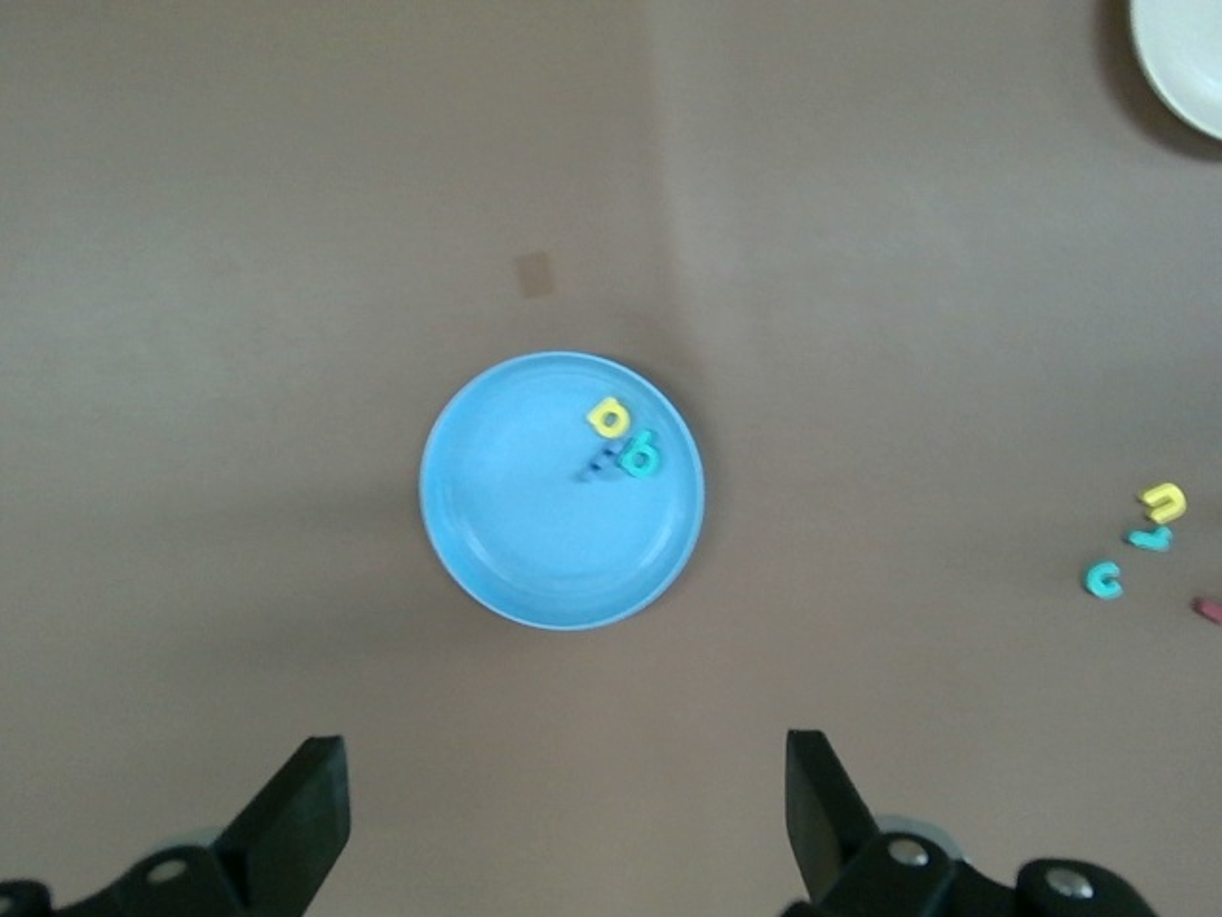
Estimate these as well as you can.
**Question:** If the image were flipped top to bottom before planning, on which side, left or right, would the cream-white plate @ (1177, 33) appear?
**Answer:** right

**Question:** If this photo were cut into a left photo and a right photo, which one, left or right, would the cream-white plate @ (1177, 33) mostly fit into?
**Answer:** right

